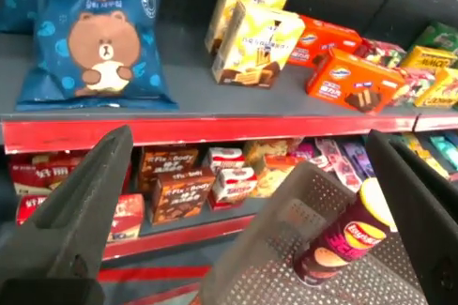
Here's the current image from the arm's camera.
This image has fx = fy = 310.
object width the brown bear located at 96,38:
7.5 cm.
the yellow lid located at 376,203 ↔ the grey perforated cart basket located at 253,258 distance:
20.5 cm.
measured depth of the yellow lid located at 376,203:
35.7 cm.
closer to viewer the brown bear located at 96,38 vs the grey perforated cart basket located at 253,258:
The brown bear.
